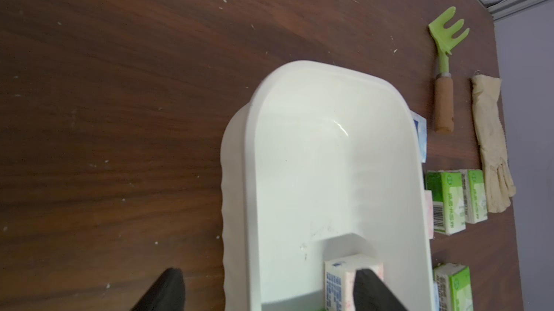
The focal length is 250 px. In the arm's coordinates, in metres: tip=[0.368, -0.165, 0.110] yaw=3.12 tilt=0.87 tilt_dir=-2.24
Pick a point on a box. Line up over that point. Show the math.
Box: at (442, 182)
Where the gripper would land: (238, 252)
Offset right in the image: about 0.305 m
Offset up in the image: about 0.029 m
Image right, in the arm's axes = (cos(yaw), sin(yaw)) = (cos(3.12), sin(3.12)) = (-1.000, 0.022)
Image up, in the arm's axes = (-sin(yaw), cos(yaw)) = (-0.022, -1.000)
Move = offset right * image right + offset up * image up = 0.305 * (-1.000, 0.022) + 0.029 * (-0.022, -1.000) = (-0.306, -0.022) m
New position = tip + move = (0.368, -0.165) + (-0.306, -0.022) = (0.062, -0.187) m
Length of the move = sqrt((-0.306)^2 + (-0.022)^2) = 0.307 m
Lined up before the move (within 0.02 m)? 0.307 >= 0.02, so no
